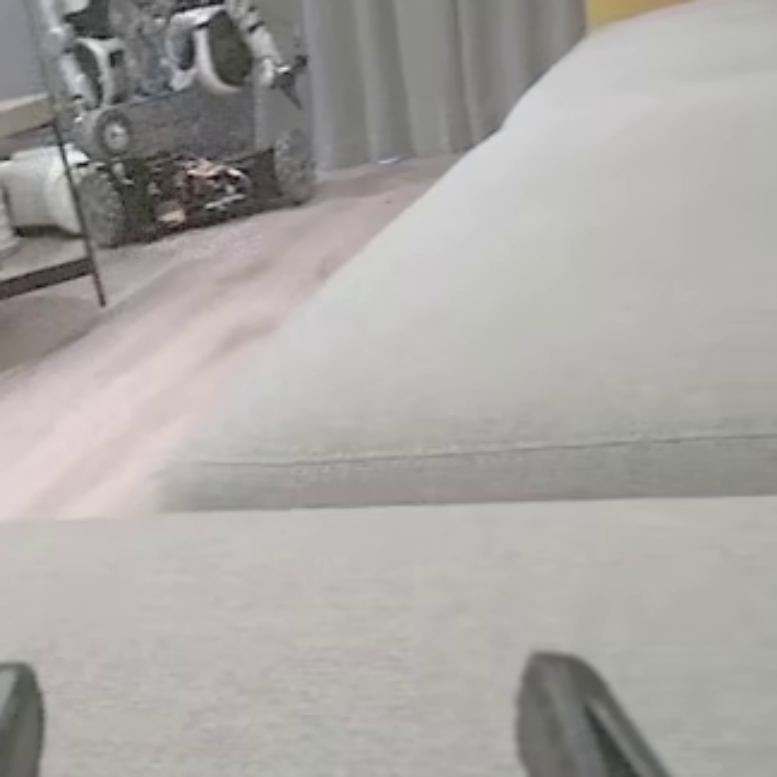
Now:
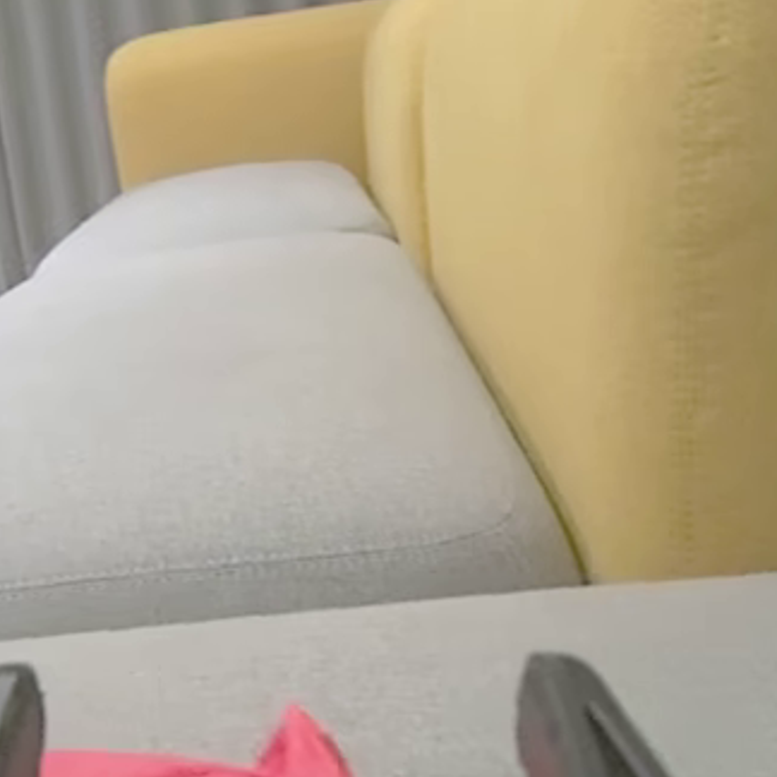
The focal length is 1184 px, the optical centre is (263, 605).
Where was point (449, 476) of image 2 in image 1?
out of view
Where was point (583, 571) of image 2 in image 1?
out of view
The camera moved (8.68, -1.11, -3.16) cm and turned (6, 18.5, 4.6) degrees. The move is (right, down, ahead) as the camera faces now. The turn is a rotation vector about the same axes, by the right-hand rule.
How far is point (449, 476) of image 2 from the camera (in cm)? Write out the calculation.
Same point in image 1: out of view, so can't triangulate
Depth ≈ 68.4 cm
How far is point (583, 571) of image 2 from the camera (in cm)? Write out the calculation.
Same point in image 1: out of view, so can't triangulate
Depth ≈ 70.3 cm
